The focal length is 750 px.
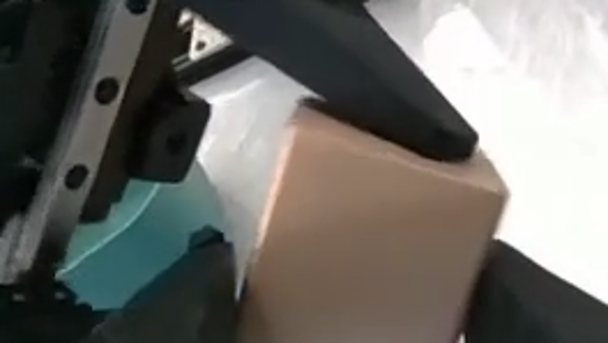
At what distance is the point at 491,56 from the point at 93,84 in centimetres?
32.7

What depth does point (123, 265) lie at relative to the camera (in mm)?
392

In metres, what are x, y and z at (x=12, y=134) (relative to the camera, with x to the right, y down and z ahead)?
(-0.060, -0.008, 0.152)

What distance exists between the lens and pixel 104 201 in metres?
0.17

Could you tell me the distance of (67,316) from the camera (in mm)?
167

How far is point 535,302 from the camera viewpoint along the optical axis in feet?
0.28

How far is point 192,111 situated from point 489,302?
0.356ft

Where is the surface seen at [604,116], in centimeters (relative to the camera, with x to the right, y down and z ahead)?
(14.7, -2.7, 36.8)

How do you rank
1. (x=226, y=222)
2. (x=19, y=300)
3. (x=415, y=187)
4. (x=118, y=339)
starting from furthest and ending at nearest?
(x=226, y=222) → (x=19, y=300) → (x=415, y=187) → (x=118, y=339)

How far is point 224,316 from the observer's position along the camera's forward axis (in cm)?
8.8

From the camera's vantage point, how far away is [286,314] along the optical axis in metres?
0.10

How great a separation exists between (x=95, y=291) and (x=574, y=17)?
1.002 ft

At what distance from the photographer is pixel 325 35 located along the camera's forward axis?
11.2cm

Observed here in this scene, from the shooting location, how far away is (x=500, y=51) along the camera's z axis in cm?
43.6

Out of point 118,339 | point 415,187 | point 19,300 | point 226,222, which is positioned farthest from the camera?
point 226,222

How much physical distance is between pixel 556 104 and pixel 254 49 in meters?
0.30

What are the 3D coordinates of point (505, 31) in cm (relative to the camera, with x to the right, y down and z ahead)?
(12.0, -8.4, 44.5)

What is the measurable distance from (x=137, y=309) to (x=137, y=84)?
9.1 centimetres

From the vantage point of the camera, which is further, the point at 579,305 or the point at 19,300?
the point at 19,300

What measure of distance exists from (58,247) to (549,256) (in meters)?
0.23

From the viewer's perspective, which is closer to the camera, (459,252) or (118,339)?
(118,339)

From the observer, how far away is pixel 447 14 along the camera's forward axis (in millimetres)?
484
